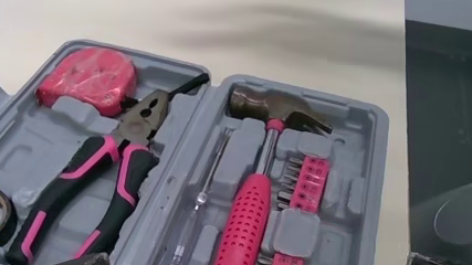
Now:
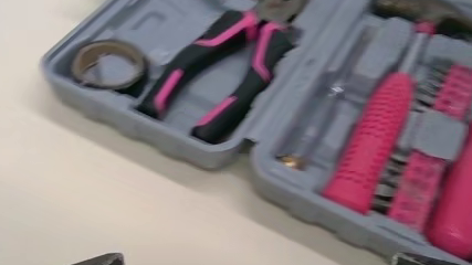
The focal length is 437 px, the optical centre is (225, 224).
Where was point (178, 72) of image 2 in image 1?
[41, 214]
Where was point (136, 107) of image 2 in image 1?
[3, 257]
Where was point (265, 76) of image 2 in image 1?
[131, 200]
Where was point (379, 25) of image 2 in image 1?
[234, 128]
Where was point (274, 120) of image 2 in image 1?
[141, 248]
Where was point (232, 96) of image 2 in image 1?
[97, 229]
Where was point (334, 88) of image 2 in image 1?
[199, 199]
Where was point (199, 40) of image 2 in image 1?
[63, 173]
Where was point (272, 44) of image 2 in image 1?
[134, 166]
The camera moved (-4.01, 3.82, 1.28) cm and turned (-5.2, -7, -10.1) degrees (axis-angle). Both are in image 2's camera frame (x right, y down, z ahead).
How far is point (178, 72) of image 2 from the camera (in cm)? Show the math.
Match in image 1: (41, 214)
Lens distortion: small
Without the rotation = (41, 214) rotated by (5.2, 7, 10.1) degrees = (107, 149)
Disparity in y = 149 - 72 = 77 px
Pixels from centre = 149 - 224 = -75 px
Depth = (focal length · move down - pixels from centre · move ahead) / disparity = (437 · 3.82 - (-75) · 1.28) / 77 = (1669.34 - (-96)) / 77 = 1765.34 / 77 = 22.9 cm
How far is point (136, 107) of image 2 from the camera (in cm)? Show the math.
Match in image 1: (3, 257)
Lens distortion: small
Without the rotation = (3, 257) rotated by (5.2, 7, 10.1) degrees = (67, 184)
Disparity in y = 184 - 107 = 77 px
Pixels from centre = 184 - 224 = -40 px
Depth = (focal length · move down - pixels from centre · move ahead) / disparity = (437 · 3.82 - (-40) · 1.28) / 77 = (1669.34 - (-51.2)) / 77 = 1720.54 / 77 = 22.3 cm
